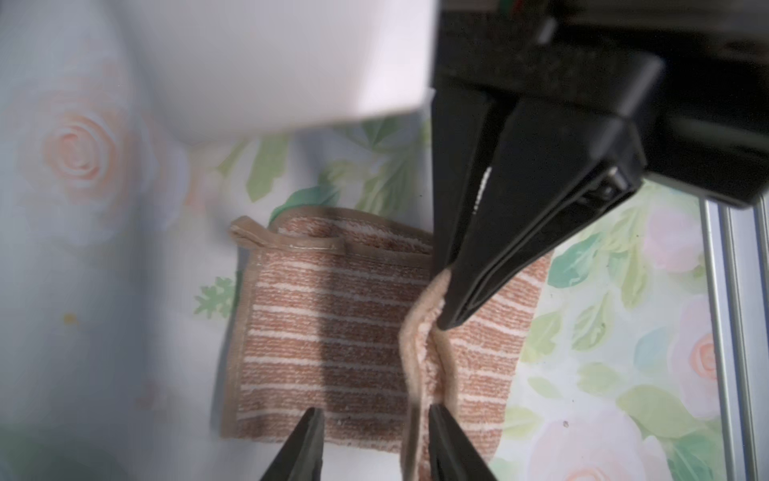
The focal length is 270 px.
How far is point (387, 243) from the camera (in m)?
0.16
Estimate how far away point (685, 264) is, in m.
0.19
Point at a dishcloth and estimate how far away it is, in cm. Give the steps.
Position in the image: (337, 276)
Opposite edges: (236, 311), (512, 375)
Apparent size = √((512 - 236)² + (375 - 311)²) = 283 px
Actual size ≈ 15.5 cm
Depth = focal length · actual size / apparent size = 270 · 15.5 / 283 = 14.8 cm
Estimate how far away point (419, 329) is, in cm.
10.9
